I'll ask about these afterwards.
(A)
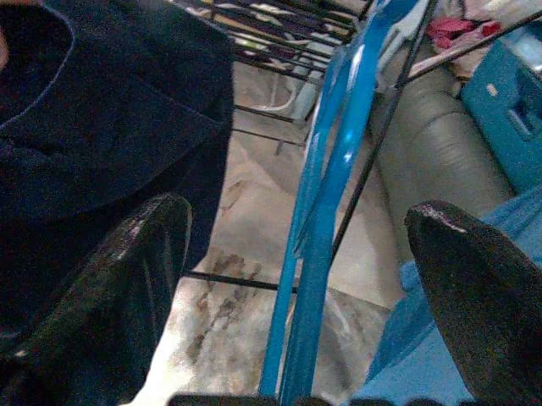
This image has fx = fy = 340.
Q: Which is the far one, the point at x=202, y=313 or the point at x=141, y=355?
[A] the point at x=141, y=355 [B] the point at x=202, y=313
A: [B] the point at x=202, y=313
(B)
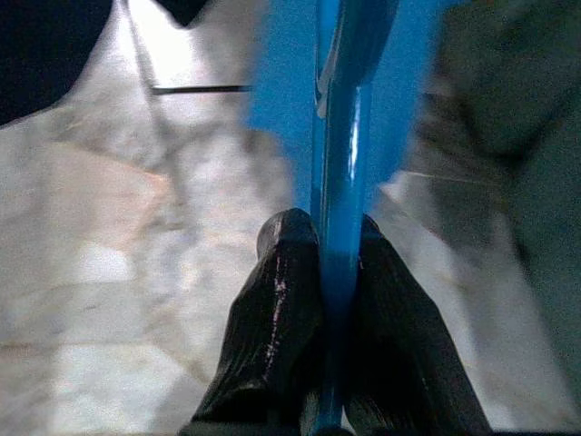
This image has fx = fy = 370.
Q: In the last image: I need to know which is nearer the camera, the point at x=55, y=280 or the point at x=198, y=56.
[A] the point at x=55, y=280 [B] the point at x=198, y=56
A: [A] the point at x=55, y=280
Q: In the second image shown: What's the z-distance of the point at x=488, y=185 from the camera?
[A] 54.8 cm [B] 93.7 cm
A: [B] 93.7 cm
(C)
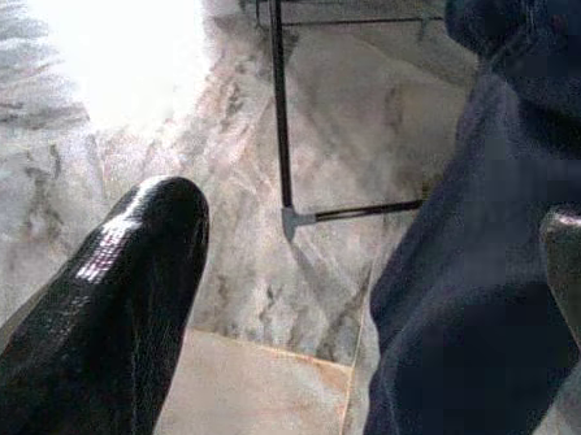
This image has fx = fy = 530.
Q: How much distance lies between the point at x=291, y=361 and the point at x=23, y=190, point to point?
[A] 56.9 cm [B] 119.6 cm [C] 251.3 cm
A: [A] 56.9 cm
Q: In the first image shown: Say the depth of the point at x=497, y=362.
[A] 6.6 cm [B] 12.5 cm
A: [A] 6.6 cm
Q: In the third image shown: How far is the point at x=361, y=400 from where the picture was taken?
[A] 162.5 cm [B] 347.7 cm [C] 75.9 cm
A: [C] 75.9 cm
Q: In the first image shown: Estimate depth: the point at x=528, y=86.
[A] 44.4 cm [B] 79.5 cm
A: [B] 79.5 cm
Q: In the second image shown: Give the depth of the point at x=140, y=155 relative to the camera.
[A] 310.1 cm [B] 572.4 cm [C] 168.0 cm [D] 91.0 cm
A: [D] 91.0 cm
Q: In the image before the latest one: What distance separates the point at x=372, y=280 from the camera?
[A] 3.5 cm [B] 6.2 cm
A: [B] 6.2 cm
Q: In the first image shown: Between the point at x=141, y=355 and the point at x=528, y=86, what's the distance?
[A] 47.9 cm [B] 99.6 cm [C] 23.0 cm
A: [B] 99.6 cm
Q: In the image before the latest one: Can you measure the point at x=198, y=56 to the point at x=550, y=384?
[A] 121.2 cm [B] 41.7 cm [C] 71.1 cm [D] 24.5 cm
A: [A] 121.2 cm
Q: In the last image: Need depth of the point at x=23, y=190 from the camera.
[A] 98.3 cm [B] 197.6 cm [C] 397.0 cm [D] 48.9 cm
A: [A] 98.3 cm
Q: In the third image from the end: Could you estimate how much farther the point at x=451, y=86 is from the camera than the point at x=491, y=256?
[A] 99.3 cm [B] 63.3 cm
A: [A] 99.3 cm
